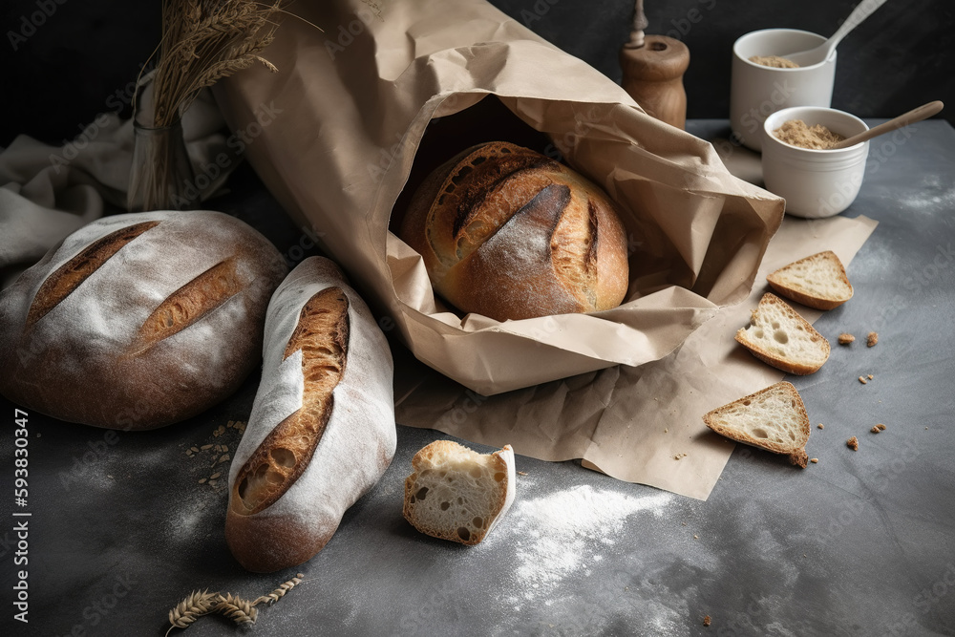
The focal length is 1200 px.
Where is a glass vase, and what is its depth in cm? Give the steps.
Location: (160, 170)
Endpoints: (156, 128), (165, 209)
Size in pixels = √((165 − 156)² + (209 − 128)²) = 81 px
True size ≈ 7.3 cm
Depth = focal length × true size / size in pixels = 1200 × 7.3 / 81 = 108.1 cm
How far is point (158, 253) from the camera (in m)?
0.97
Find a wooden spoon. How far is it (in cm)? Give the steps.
Location: (892, 124)
Endpoints: (828, 149), (944, 104)
Size in pixels = √((944 − 828)² + (149 − 104)²) = 124 px
True size ≈ 10.9 cm
Depth = focal length × true size / size in pixels = 1200 × 10.9 / 124 = 105.5 cm
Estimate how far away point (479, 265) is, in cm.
96.5
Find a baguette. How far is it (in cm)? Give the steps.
Location: (311, 420)
Endpoints: (277, 569), (343, 277)
Size in pixels = √((343 − 277)² + (569 − 277)²) = 299 px
True size ≈ 21.5 cm
Depth = focal length × true size / size in pixels = 1200 × 21.5 / 299 = 86.3 cm
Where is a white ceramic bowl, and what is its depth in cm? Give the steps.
Location: (774, 82)
Endpoints: (730, 124), (821, 35)
Size in pixels = √((821 − 730)² + (124 − 35)²) = 127 px
True size ≈ 12.9 cm
Depth = focal length × true size / size in pixels = 1200 × 12.9 / 127 = 121.9 cm
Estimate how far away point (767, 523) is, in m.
0.86
